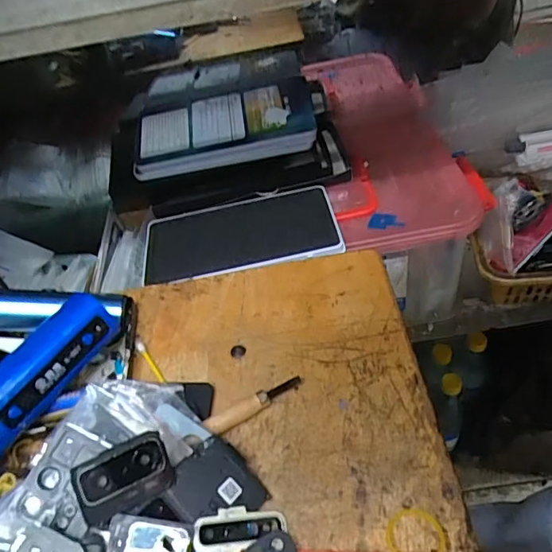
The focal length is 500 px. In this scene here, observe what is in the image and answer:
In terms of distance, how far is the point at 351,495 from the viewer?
0.886 ft

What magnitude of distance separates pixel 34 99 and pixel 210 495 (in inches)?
24.08

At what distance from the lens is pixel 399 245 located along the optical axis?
447mm

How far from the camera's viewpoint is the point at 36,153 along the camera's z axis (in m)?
0.715

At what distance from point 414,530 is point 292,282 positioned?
0.619ft

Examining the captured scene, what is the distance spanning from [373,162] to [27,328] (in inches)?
14.45

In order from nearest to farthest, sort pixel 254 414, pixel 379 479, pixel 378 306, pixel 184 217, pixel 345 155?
pixel 379 479 → pixel 254 414 → pixel 378 306 → pixel 184 217 → pixel 345 155

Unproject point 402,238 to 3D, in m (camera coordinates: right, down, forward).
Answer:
(0.111, -0.033, 0.444)

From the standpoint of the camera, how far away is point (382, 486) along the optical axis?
271 millimetres

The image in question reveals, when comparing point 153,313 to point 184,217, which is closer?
point 153,313

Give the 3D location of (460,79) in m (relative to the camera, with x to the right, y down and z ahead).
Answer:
(0.204, -0.218, 0.561)

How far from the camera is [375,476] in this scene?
0.902 ft

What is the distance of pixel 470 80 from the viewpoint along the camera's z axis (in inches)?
21.56

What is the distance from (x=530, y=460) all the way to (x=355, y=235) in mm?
592

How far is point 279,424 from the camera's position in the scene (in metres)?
0.306

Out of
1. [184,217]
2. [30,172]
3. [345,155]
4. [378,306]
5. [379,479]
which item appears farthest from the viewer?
[30,172]

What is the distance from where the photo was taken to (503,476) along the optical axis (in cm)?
80.8

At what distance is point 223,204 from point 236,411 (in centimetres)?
24.0

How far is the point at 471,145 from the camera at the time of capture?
545 mm

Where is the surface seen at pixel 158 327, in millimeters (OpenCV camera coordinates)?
(-87, 38, 376)

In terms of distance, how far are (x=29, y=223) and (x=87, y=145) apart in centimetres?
18.5

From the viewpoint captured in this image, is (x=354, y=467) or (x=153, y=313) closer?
(x=354, y=467)

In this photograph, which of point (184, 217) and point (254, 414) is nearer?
point (254, 414)
